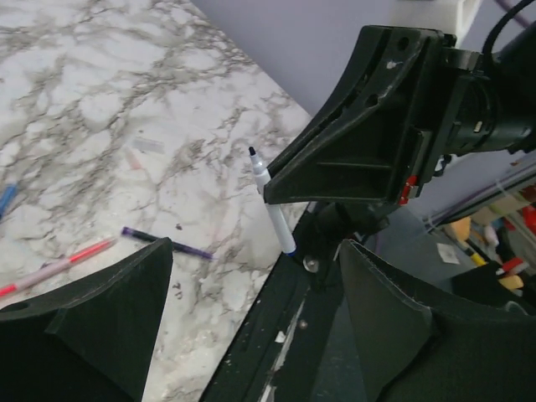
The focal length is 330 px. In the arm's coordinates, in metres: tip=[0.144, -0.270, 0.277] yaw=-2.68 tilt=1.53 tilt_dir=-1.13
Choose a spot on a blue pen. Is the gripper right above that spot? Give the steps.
Blue pen: pixel (10, 192)
Spot straight below the gripper: (122, 356)
Error right in the picture: about -0.151 m
Error up in the picture: about 0.138 m
Picture right, in the arm's axes = (cos(yaw), sin(yaw)) = (cos(-2.68), sin(-2.68)) = (-0.895, -0.445)
Picture up, in the arm's axes = (-sin(yaw), cos(yaw)) = (0.445, -0.895)
Move = error right * picture right + error up * picture up = -0.151 * (-0.895, -0.445) + 0.138 * (0.445, -0.895) = (0.197, -0.056) m
Target = tip + move = (0.144, -0.270) + (0.197, -0.056) = (0.341, -0.326) m
Distance to move = sqrt(0.197^2 + (-0.056)^2) = 0.205 m
Lined up (within 0.02 m)? 0.205 >= 0.02, so no
